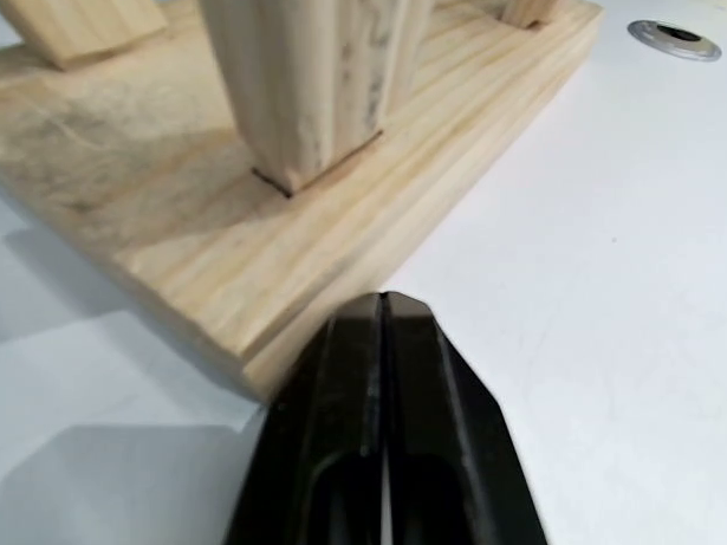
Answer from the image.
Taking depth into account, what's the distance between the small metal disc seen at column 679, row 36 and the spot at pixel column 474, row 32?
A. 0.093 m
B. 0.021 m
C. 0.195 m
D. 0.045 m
C. 0.195 m
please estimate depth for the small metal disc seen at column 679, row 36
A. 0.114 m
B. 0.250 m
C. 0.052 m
B. 0.250 m
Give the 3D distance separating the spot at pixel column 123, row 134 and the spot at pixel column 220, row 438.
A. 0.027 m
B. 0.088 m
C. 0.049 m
B. 0.088 m
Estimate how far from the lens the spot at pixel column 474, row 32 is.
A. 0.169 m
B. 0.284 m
A. 0.169 m
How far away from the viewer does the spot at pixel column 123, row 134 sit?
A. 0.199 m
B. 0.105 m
B. 0.105 m
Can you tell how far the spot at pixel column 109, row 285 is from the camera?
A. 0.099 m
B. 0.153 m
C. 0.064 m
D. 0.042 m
A. 0.099 m
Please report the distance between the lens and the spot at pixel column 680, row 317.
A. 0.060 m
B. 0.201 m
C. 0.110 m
C. 0.110 m
